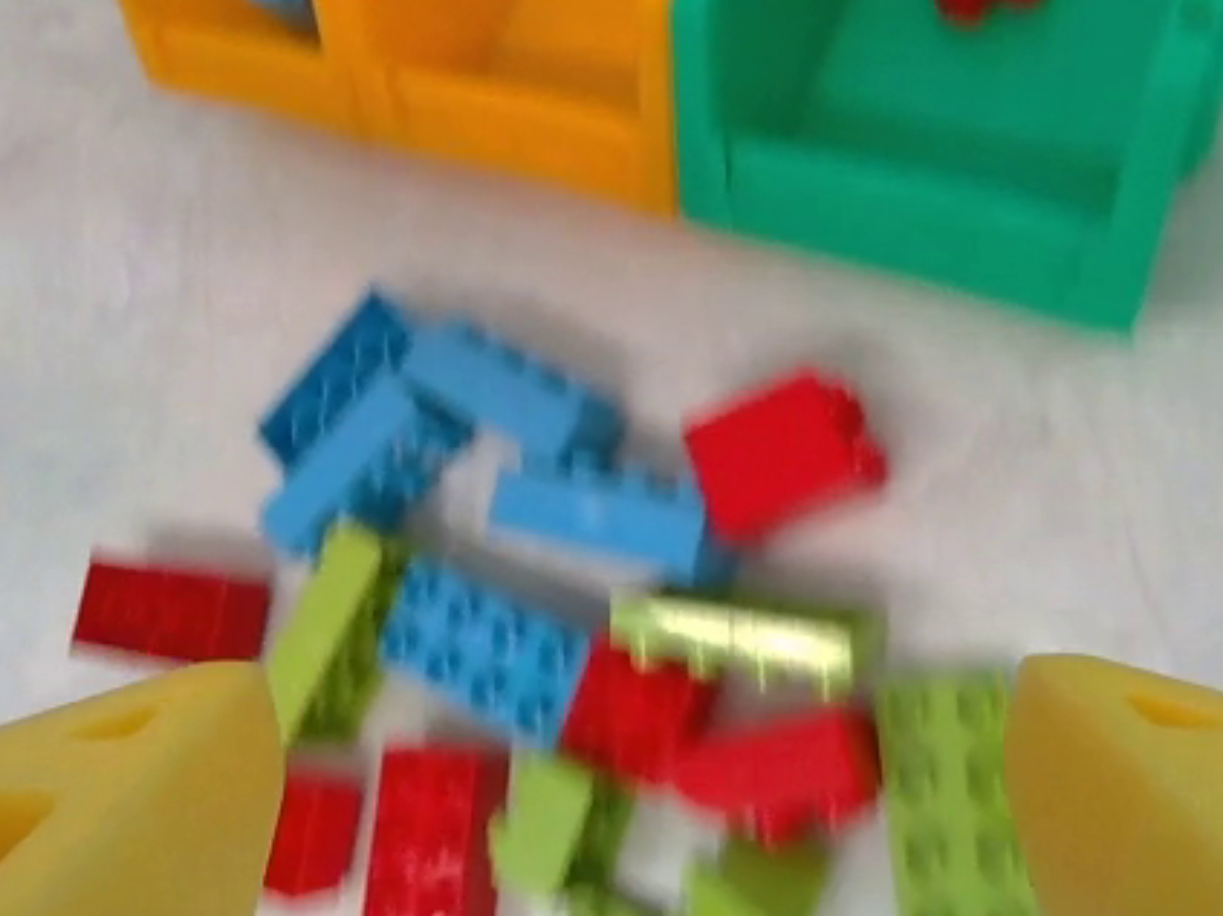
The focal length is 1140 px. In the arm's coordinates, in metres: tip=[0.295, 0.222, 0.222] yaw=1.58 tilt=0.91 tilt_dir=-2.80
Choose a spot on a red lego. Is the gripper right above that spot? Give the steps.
Red lego: pixel (790, 446)
Spot straight below the gripper: (978, 732)
Error right in the picture: about -0.034 m
Error up in the picture: about 0.068 m
Picture right, in the arm's axes = (cos(yaw), sin(yaw)) = (cos(1.58), sin(1.58)) = (-0.009, 1.000)
Picture up, in the arm's axes = (-sin(yaw), cos(yaw)) = (-1.000, -0.009)
Move = error right * picture right + error up * picture up = -0.034 * (-0.009, 1.000) + 0.068 * (-1.000, -0.009) = (-0.068, -0.035) m
Target = tip + move = (0.295, 0.222) + (-0.068, -0.035) = (0.227, 0.187) m
Distance to move = sqrt((-0.068)^2 + (-0.035)^2) = 0.076 m
Lined up (within 0.02 m)? 0.076 >= 0.02, so no
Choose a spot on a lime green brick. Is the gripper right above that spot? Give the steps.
Lime green brick: pixel (322, 663)
Spot straight below the gripper: (978, 732)
Error right in the picture: about -0.176 m
Error up in the picture: about 0.022 m
Picture right, in the arm's axes = (cos(yaw), sin(yaw)) = (cos(1.58), sin(1.58)) = (-0.009, 1.000)
Picture up, in the arm's axes = (-sin(yaw), cos(yaw)) = (-1.000, -0.009)
Move = error right * picture right + error up * picture up = -0.176 * (-0.009, 1.000) + 0.022 * (-1.000, -0.009) = (-0.020, -0.176) m
Target = tip + move = (0.295, 0.222) + (-0.020, -0.176) = (0.275, 0.046) m
Distance to move = sqrt((-0.020)^2 + (-0.176)^2) = 0.177 m
Lined up (within 0.02 m)? 0.177 >= 0.02, so no
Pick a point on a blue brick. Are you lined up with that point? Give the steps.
Blue brick: pixel (501, 660)
Spot straight below the gripper: (978, 732)
Error right in the picture: about -0.124 m
Error up in the picture: about 0.021 m
Picture right, in the arm's axes = (cos(yaw), sin(yaw)) = (cos(1.58), sin(1.58)) = (-0.009, 1.000)
Picture up, in the arm's axes = (-sin(yaw), cos(yaw)) = (-1.000, -0.009)
Move = error right * picture right + error up * picture up = -0.124 * (-0.009, 1.000) + 0.021 * (-1.000, -0.009) = (-0.020, -0.124) m
Target = tip + move = (0.295, 0.222) + (-0.020, -0.124) = (0.275, 0.098) m
Distance to move = sqrt((-0.020)^2 + (-0.124)^2) = 0.126 m
Lined up (within 0.02 m)? 0.126 >= 0.02, so no
